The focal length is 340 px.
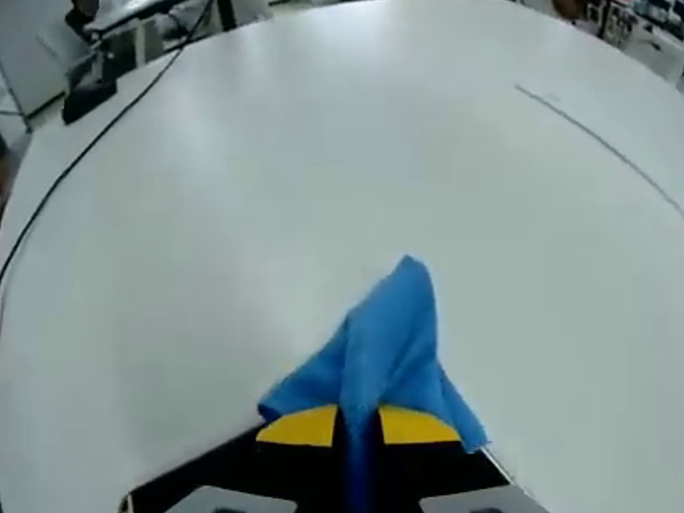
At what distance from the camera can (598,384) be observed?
127mm

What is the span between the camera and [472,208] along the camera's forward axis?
19.8 cm

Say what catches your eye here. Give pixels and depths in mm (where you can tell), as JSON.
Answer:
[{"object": "black cable", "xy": [40, 206]}, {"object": "mirror", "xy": [186, 486]}, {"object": "blue cloth", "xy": [387, 338], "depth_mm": 115}]

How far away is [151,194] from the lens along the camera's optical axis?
224 millimetres

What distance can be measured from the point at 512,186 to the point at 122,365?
0.265 metres

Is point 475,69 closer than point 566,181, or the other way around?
point 566,181

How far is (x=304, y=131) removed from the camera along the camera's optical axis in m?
0.254

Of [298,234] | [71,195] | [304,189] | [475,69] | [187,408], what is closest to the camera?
[187,408]

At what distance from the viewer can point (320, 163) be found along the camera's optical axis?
229 mm

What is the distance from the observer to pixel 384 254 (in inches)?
7.12

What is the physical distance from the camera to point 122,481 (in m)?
0.110

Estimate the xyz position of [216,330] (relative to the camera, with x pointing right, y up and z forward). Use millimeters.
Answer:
(-63, -37, 159)

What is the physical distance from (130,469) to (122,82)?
0.535 m

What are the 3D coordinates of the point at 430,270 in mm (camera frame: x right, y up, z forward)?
(46, -8, 173)

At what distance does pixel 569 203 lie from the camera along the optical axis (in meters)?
0.199

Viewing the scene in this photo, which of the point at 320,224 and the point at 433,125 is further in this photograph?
the point at 433,125

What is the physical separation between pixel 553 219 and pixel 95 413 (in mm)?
297

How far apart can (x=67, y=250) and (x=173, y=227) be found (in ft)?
0.335
